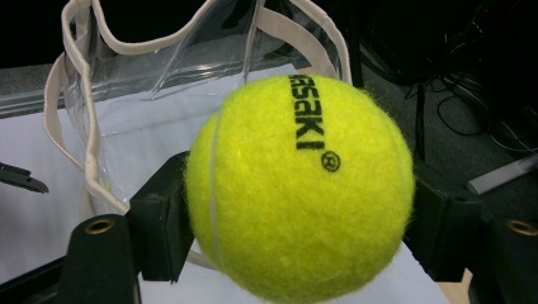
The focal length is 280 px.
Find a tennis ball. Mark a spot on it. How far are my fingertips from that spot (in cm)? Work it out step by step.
Where the fingertips would meet: pixel (290, 167), depth ≈ 11.2 cm
Tennis ball: pixel (300, 180), depth ≈ 6.1 cm
Forward = object depth − fingertip depth = 6.1 − 11.2 = -5.1 cm
Right of the fingertips ≈ -0.2 cm
Down from the fingertips ≈ 0.0 cm
Straight-line distance = √(forward² + right² + down²) = √((-5.1)² + (-0.2)² + 0.0²) = 5.1 cm
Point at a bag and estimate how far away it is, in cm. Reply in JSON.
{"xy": [154, 98], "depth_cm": 41.2}
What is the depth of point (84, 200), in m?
0.327
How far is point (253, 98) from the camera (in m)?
0.074
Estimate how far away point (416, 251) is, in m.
0.080
